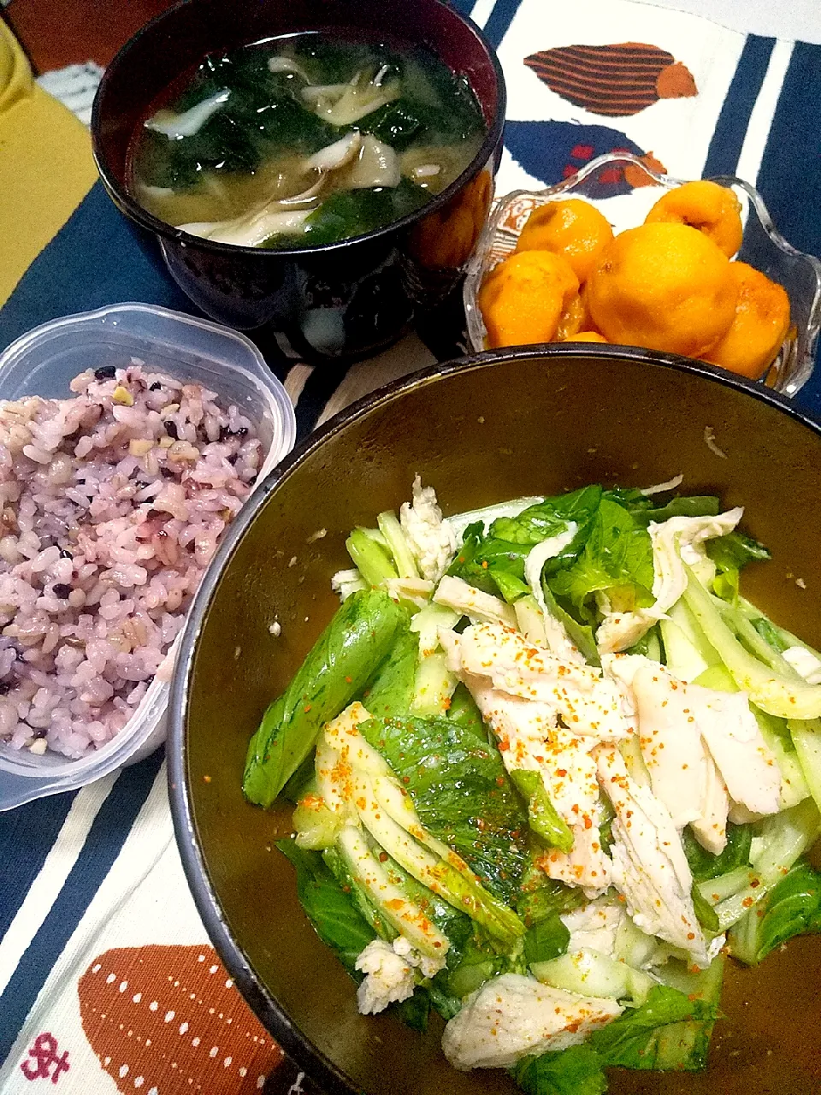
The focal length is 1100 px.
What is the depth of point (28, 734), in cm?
28.5
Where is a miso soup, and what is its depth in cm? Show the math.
Position in the image: (304, 141)
Endpoints: (129, 171), (481, 112)
Size in pixels = √((481 - 129)² + (171 - 112)²) = 357 px
Physical size ≈ 10.2 cm
Distance from the camera = focal length · physical size / size in pixels = 1100 · 10.2 / 357 = 31.4 cm
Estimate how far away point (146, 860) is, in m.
0.282
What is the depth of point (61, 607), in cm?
29.2
